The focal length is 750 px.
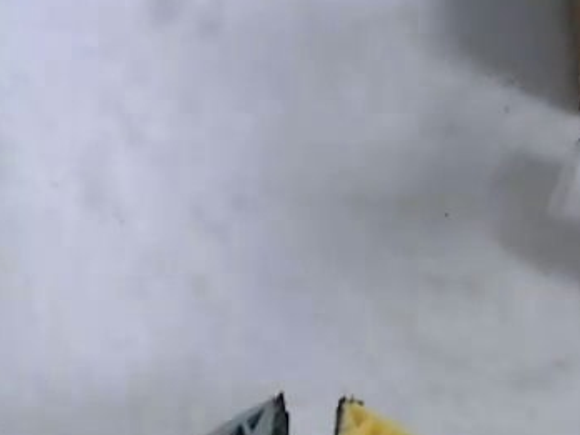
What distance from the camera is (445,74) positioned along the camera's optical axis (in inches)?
7.23

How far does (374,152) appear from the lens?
17.7 centimetres

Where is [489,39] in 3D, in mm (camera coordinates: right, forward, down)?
(49, 186, -44)

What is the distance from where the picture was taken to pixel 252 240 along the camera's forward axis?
17.2 cm

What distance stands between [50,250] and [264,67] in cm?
6.7

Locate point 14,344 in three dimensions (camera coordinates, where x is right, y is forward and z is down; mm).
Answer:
(-60, 168, 28)

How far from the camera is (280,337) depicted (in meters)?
0.16

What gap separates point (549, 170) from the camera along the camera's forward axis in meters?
0.17

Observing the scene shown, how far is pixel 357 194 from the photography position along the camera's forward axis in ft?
0.57

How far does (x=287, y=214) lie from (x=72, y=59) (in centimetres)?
6.9

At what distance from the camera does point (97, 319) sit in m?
0.17

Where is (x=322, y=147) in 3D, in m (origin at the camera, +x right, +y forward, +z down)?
(0.008, 0.179, -0.016)

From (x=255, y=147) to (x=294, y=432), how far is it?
67 mm

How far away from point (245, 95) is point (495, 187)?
6.4 cm

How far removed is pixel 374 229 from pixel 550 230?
40mm

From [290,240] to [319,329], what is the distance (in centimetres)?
2.2

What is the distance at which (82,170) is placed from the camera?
18.4 cm

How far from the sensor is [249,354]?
162 millimetres
